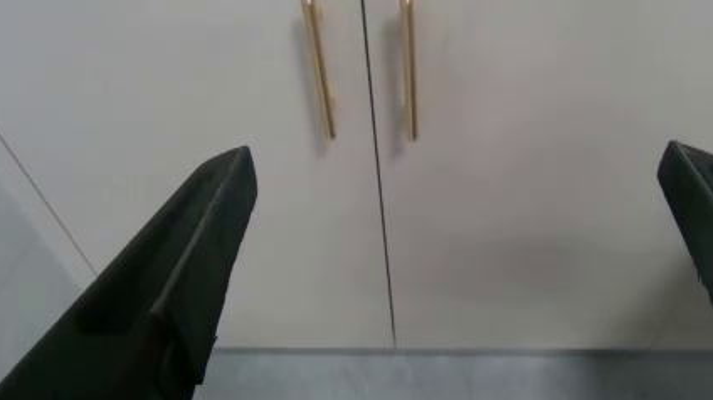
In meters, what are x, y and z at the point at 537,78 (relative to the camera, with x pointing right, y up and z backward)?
(0.171, 0.116, -0.506)

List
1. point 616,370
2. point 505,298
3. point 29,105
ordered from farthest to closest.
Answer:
point 616,370 > point 505,298 > point 29,105

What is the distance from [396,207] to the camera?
2.130ft

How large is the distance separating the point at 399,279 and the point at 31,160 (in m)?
0.45

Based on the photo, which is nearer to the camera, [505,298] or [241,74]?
[241,74]

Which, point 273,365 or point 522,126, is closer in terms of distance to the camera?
point 522,126

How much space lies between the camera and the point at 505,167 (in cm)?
59.2

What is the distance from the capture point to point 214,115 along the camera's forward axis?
1.857ft

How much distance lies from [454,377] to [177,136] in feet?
2.06

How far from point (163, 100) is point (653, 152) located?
504mm

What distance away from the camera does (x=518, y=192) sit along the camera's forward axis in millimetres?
619

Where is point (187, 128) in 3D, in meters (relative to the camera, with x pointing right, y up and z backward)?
(-0.169, 0.073, -0.581)

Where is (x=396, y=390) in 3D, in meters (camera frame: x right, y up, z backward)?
(0.070, -0.327, -0.953)

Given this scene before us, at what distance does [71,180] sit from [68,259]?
0.15 m

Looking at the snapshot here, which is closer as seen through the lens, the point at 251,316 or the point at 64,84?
the point at 64,84

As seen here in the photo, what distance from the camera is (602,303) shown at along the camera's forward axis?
0.77 meters

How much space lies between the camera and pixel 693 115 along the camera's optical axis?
522 mm

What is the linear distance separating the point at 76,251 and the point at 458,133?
501 mm

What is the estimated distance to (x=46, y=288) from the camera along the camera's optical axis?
0.74m

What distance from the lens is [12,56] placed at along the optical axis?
53.3 cm

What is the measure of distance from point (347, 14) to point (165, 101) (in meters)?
0.20

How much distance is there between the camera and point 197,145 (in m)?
0.60

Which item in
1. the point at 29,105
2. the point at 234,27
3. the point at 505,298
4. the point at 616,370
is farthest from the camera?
the point at 616,370
